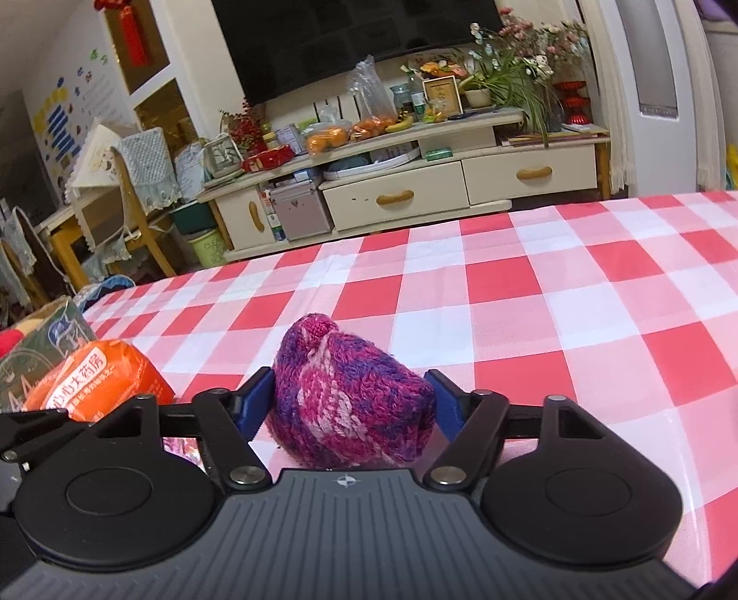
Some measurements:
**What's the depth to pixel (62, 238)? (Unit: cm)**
Approximately 116.6 centimeters.

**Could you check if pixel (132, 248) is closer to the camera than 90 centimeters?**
no

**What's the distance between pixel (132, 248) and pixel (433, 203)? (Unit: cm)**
Close to 130.7 centimeters.

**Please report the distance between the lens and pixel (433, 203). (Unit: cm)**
I'd estimate 115.1 centimeters.

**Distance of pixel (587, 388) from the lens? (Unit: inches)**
6.3 inches.

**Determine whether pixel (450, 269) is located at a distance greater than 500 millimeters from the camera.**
no

